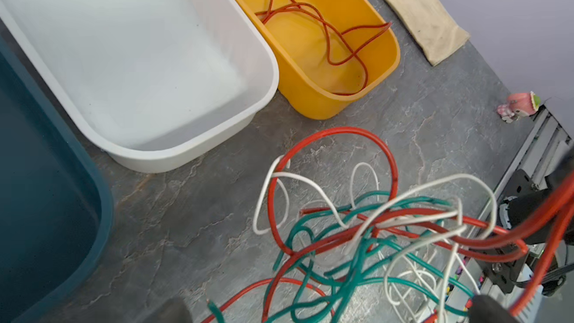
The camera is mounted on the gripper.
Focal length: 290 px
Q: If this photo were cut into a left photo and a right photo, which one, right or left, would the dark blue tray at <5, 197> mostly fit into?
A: left
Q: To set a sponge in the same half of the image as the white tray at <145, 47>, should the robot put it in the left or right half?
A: left
